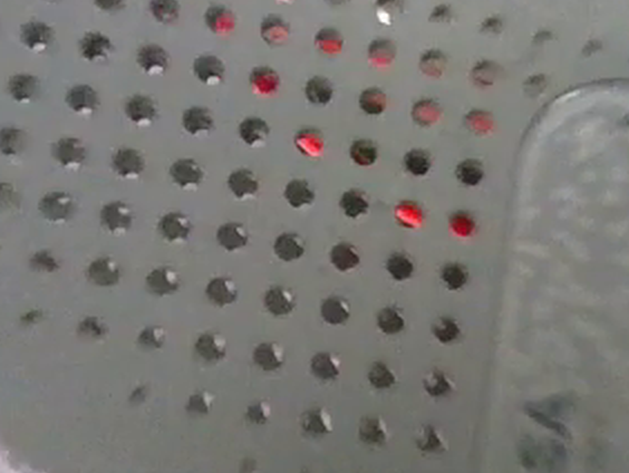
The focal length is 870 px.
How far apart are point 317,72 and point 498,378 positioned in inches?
0.95

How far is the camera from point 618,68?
59 millimetres

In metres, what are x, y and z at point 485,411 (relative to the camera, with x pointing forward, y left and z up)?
(0.057, -0.011, -0.012)

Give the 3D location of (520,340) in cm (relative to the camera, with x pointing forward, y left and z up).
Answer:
(5.7, -1.4, -0.7)

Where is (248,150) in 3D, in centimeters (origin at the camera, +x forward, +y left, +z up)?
(6.1, 0.4, 0.6)

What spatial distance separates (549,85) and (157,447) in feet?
0.118

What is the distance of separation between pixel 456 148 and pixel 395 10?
10 millimetres

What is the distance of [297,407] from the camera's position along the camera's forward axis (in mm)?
58

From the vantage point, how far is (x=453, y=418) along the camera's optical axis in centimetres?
5.7

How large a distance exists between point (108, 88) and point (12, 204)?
0.010 m

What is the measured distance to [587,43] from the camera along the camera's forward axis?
6.0 cm

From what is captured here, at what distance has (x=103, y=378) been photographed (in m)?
0.060

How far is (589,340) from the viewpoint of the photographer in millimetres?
57

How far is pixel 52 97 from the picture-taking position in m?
0.066

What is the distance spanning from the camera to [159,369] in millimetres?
60

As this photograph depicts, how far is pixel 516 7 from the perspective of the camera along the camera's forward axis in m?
0.060
